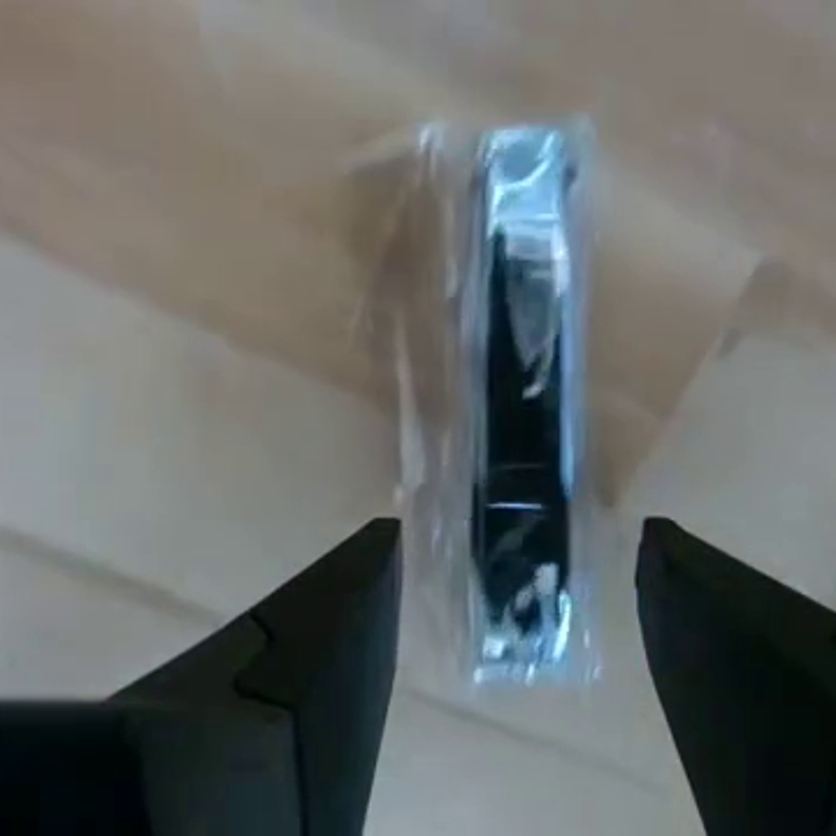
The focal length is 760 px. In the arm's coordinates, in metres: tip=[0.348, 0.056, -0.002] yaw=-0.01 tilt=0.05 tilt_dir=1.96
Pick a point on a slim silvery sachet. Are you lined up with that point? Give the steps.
Slim silvery sachet: at (516, 419)
Going straight down, the gripper lands at: (520, 546)
Gap right in the image ≈ -0.001 m
Gap up in the image ≈ 0.019 m
Image right, in the arm's axes = (cos(yaw), sin(yaw)) = (cos(-0.01), sin(-0.01)) = (1.000, -0.010)
Image up, in the arm's axes = (-sin(yaw), cos(yaw)) = (0.010, 1.000)
Move = gap right · image right + gap up · image up = -0.001 · (1.000, -0.010) + 0.019 · (0.010, 1.000) = (-0.001, 0.019) m
Goal = tip + move = (0.348, 0.056) + (-0.001, 0.019) = (0.347, 0.075) m
Distance to move = √((-0.001)² + 0.019²) = 0.019 m
Lined up (within 0.02 m)? 0.019 < 0.02, so yes
